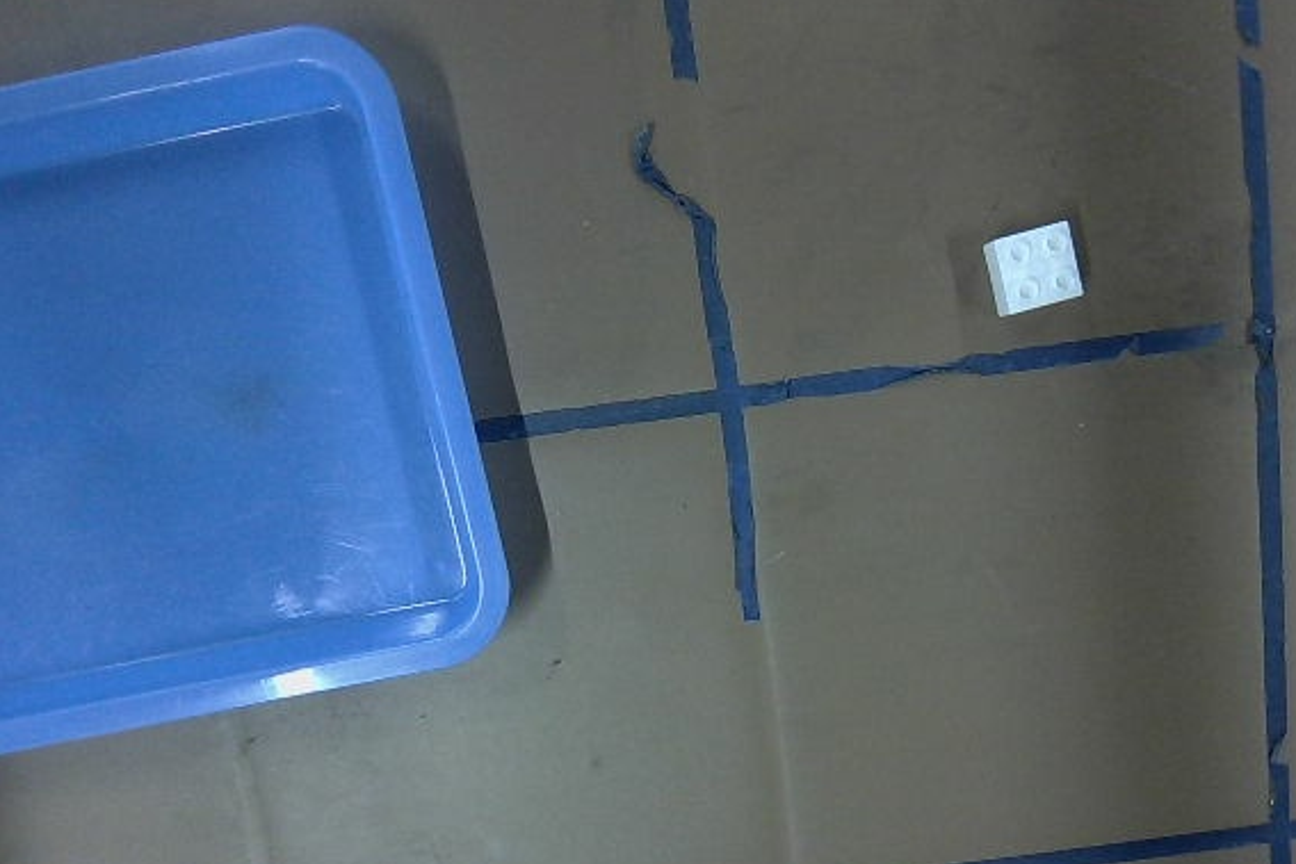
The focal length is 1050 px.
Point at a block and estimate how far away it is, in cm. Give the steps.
Pixel: (1032, 265)
Endpoints: (991, 279), (1075, 258)
Size in pixels = √((1075 − 991)² + (279 − 258)²) = 87 px
Real size ≈ 3.5 cm
Distance from the camera = focal length × real size ÷ size in pixels = 1050 × 3.5 ÷ 87 = 42.2 cm
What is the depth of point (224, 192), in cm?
44.6
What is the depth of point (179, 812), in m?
0.50
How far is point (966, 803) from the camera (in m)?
0.50
